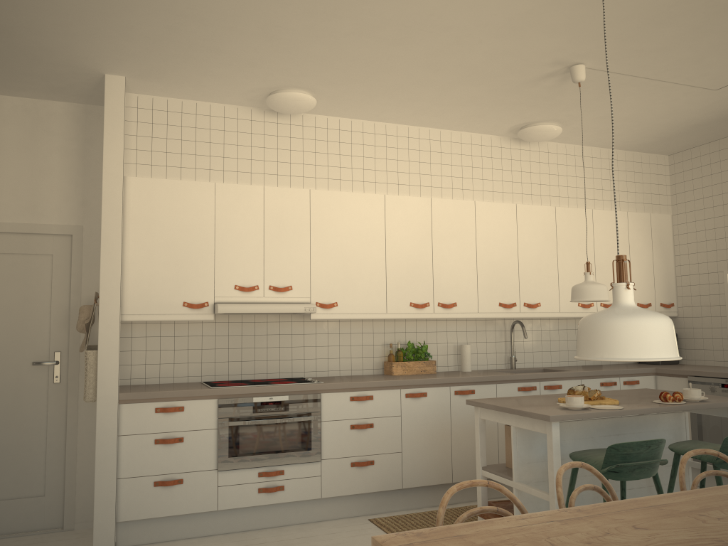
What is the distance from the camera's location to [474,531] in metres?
1.68

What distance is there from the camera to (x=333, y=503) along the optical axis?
431 cm

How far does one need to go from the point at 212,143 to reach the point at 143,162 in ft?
1.61

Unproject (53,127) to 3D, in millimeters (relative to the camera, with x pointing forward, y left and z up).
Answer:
(4350, 2141, 971)

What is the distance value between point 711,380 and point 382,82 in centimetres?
338

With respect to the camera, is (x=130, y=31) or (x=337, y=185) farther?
(x=337, y=185)

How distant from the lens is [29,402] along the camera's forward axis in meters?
4.18

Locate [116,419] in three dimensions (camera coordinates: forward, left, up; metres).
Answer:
(3.77, 1.48, -0.90)

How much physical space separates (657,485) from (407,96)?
9.31 ft

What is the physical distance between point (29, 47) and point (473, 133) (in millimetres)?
3258

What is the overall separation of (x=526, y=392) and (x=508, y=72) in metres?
2.42

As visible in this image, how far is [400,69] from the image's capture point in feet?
12.8

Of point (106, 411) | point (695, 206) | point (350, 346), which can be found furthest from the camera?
point (695, 206)

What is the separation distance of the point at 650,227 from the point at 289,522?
4.10 meters

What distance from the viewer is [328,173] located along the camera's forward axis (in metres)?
4.72

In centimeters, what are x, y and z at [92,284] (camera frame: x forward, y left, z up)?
(435, 187, -11)

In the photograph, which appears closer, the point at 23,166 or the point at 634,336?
the point at 634,336

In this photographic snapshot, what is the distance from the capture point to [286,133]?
15.2ft

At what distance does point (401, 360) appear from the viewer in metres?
4.95

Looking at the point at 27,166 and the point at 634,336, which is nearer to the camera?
the point at 634,336

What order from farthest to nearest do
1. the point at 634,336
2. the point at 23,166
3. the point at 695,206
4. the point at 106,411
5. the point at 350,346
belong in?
1. the point at 695,206
2. the point at 350,346
3. the point at 23,166
4. the point at 106,411
5. the point at 634,336

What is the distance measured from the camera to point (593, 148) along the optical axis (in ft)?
18.6

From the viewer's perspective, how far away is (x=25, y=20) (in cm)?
324
